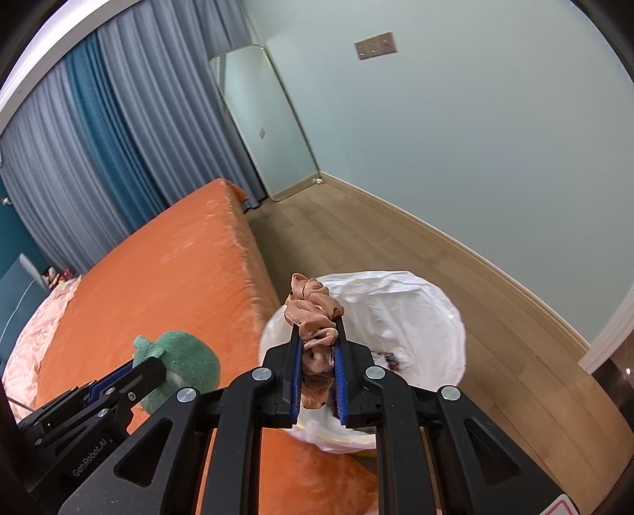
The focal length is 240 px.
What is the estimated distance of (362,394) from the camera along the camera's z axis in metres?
0.07

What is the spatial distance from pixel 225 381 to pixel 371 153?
1.24m

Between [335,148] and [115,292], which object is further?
[335,148]

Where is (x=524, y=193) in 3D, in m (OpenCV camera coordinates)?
(0.613, -0.220, 0.516)

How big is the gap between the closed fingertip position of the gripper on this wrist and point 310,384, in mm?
32

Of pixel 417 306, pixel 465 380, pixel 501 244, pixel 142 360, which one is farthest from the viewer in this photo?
pixel 501 244

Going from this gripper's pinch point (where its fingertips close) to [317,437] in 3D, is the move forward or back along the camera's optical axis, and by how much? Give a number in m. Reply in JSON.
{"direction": "forward", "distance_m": 0.074}

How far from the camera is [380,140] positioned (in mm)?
1060

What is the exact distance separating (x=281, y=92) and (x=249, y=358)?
204.4 cm

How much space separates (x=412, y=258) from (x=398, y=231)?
215 millimetres

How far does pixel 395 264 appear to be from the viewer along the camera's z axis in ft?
3.51

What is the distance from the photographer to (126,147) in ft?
4.21

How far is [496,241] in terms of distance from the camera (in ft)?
2.39

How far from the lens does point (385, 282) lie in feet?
1.12

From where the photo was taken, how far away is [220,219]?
0.82 metres

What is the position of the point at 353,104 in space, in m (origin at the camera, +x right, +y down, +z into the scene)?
(0.179, -0.834, 1.060)

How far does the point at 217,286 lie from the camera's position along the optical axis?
0.52 metres

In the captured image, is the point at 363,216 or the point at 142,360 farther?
the point at 363,216

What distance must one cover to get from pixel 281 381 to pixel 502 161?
2.676ft

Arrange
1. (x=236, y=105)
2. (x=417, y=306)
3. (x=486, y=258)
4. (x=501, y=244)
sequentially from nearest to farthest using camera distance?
(x=417, y=306) → (x=501, y=244) → (x=486, y=258) → (x=236, y=105)

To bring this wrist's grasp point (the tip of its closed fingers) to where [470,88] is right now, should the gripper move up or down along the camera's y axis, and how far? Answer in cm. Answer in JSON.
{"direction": "up", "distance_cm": 56.2}

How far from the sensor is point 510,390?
517mm

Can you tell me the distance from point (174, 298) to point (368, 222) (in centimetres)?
110.1

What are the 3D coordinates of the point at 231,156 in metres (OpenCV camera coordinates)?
(-0.685, -0.871, 1.722)

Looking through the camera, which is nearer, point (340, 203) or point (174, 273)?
point (174, 273)

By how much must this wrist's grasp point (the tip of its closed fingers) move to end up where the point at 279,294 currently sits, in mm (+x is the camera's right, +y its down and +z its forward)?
(-188, 94, 1027)

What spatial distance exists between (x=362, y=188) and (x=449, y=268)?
82.0 centimetres
